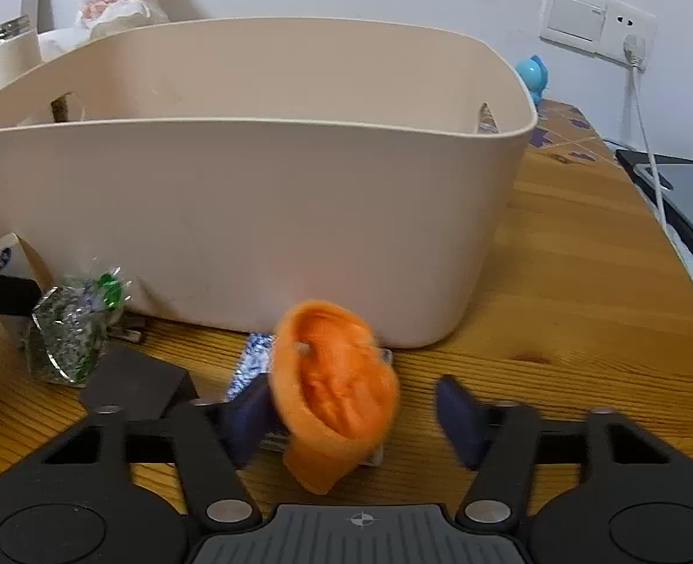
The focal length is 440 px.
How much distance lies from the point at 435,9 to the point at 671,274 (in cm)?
44.5

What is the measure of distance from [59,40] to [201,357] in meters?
0.472

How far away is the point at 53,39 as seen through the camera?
0.385 metres

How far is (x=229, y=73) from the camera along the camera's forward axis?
0.308 meters

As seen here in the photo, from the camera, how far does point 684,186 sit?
0.455 m

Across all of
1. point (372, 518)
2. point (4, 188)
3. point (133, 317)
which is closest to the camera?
point (372, 518)

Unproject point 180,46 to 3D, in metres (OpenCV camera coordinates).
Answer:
(-0.134, -0.187, 0.294)

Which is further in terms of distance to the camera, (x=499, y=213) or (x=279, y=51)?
(x=279, y=51)

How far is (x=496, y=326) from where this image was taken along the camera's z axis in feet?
0.750

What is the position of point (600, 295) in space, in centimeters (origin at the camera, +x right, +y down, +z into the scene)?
(16.4, 0.9, 24.9)

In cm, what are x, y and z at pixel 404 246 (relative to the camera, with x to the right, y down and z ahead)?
(2.1, -1.3, 15.4)

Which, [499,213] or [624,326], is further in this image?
[624,326]

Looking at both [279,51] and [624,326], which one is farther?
[279,51]

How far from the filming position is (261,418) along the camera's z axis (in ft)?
0.394

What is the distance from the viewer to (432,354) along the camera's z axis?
213 millimetres

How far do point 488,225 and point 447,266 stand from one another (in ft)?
0.073

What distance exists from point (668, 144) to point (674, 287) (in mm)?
459

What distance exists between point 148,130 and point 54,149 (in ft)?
0.166

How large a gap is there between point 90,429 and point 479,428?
0.087m

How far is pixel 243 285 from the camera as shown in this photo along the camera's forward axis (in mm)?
180

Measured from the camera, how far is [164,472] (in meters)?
0.148

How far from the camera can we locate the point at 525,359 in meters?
0.211

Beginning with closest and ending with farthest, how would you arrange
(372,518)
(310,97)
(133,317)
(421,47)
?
(372,518) → (133,317) → (421,47) → (310,97)
